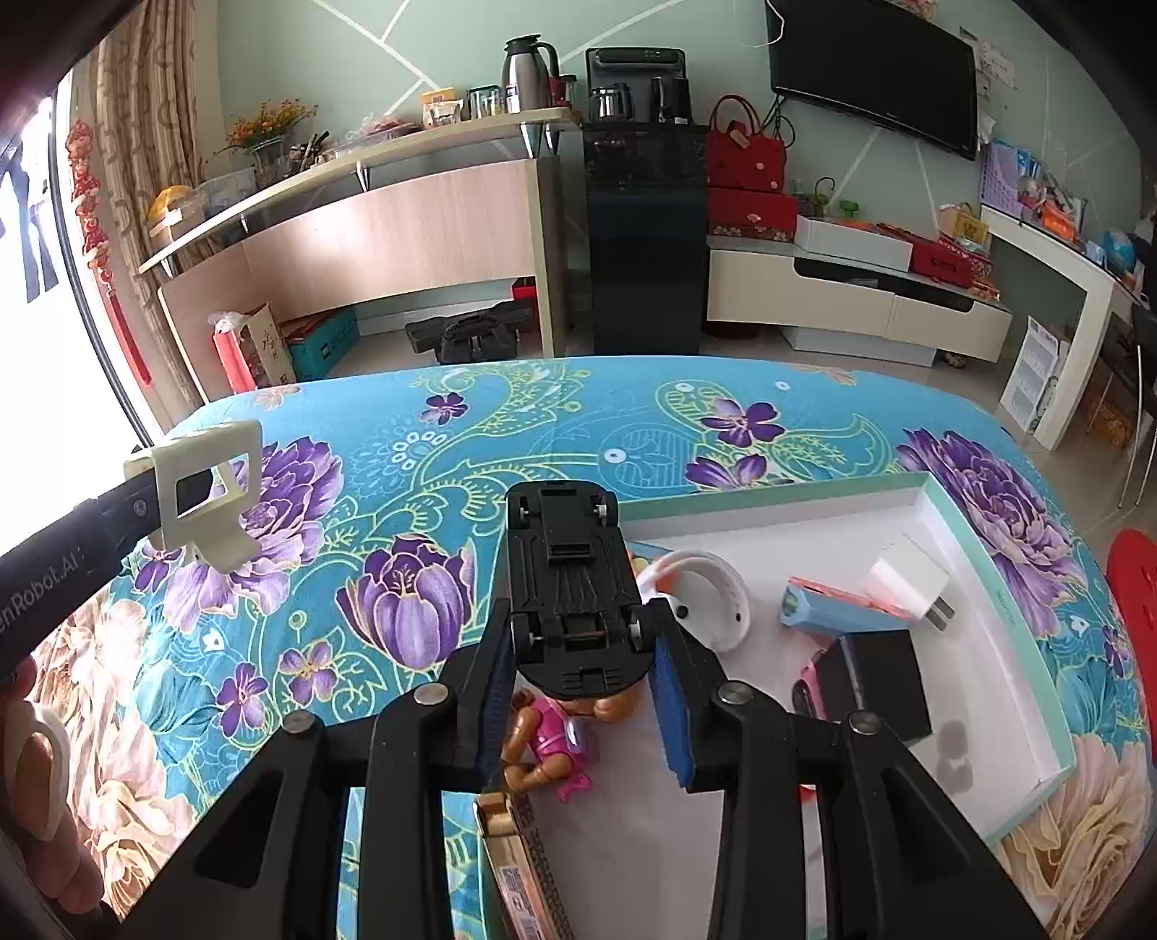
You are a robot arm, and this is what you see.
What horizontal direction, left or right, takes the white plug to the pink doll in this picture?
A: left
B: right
A
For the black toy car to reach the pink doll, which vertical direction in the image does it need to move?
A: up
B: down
B
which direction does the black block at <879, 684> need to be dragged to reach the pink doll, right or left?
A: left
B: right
A
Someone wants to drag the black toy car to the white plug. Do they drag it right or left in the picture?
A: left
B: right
B
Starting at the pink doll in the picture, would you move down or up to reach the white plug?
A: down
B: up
B
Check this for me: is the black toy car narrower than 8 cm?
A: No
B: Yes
B
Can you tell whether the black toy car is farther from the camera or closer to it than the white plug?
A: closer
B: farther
A
